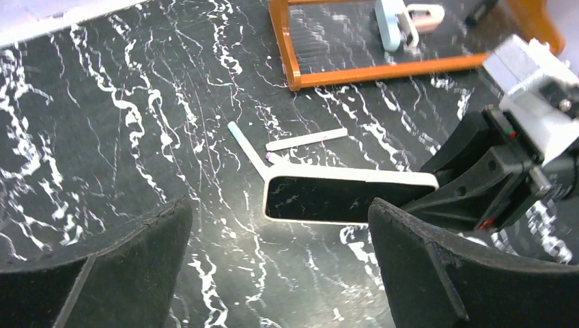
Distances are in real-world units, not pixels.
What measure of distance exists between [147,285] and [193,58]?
43.3 centimetres

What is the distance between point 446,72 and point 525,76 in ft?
1.262

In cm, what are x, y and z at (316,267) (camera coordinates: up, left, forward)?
(-12.9, -4.1, 37.7)

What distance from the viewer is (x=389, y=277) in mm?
119

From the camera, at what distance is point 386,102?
47.5 centimetres

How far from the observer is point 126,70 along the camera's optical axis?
1.462 feet

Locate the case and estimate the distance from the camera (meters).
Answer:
(348, 197), 0.256 meters

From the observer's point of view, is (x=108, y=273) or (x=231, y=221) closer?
(x=108, y=273)

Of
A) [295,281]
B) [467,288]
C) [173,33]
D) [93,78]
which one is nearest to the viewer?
[467,288]

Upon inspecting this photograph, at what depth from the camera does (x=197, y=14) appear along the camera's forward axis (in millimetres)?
497

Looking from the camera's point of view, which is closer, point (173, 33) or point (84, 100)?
point (84, 100)

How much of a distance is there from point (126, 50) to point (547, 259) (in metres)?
0.696

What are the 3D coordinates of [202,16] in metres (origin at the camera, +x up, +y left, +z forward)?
(0.255, 0.139, 0.497)

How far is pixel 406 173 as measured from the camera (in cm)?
24.7

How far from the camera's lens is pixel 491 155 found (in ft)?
0.678

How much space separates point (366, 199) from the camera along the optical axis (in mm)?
259

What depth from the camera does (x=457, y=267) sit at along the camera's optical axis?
0.240 feet

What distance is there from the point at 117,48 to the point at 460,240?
52.8cm
